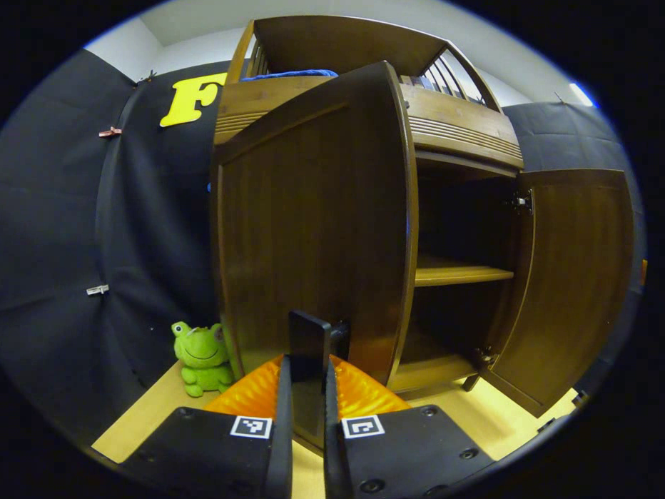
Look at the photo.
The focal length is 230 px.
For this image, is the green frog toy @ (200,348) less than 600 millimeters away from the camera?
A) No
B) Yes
B
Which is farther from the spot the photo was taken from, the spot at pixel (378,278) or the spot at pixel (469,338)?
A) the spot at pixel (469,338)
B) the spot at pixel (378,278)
A
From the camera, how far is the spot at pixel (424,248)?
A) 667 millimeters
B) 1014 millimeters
A
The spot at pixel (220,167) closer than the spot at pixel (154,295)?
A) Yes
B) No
A
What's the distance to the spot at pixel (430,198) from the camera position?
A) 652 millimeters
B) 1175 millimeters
A
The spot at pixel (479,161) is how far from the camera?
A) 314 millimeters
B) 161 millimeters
A
